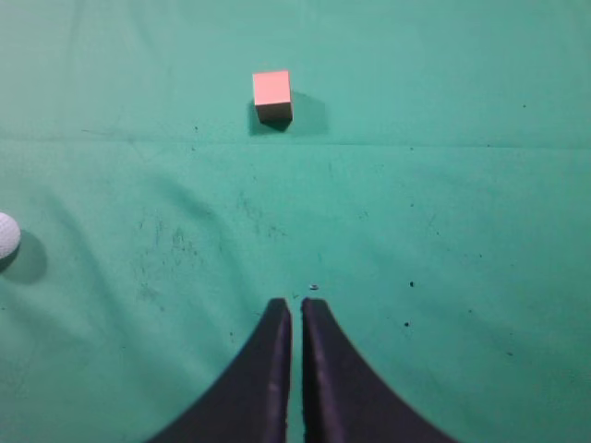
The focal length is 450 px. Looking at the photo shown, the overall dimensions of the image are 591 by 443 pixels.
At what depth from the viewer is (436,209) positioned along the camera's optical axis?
0.375 metres

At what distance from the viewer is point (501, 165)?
38.3 cm

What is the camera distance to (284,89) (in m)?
0.379

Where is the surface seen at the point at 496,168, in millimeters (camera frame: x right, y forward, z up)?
(167, 383, 31)

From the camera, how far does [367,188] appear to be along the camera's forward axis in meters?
0.385

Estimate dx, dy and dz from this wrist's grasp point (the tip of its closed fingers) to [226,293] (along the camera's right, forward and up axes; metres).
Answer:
(-0.056, 0.243, -0.046)

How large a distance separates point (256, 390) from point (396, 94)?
373mm

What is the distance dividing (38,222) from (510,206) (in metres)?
0.402

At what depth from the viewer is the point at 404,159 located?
1.283 feet

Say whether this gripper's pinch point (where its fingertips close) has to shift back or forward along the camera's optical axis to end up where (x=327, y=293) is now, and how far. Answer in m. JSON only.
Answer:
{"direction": "forward", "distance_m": 0.239}

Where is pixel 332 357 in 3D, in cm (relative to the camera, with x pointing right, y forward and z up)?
(0.7, 8.6, -2.9)

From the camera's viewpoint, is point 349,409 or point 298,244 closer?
point 349,409

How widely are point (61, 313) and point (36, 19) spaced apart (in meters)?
0.305

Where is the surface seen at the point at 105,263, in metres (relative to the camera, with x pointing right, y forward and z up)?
(-0.160, 0.381, -0.049)

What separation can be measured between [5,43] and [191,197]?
26.9 cm

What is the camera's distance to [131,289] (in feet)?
1.213

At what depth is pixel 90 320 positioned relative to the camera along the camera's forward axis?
363 mm

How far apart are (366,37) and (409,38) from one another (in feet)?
0.132

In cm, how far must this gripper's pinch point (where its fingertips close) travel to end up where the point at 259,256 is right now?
25.5

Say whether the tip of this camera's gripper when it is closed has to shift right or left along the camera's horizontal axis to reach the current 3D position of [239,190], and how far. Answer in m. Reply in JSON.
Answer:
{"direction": "left", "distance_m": 0.049}

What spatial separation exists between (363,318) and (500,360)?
0.103 m

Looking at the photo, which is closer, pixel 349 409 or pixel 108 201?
pixel 349 409

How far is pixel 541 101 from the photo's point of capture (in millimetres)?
397

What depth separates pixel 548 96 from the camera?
1.308ft
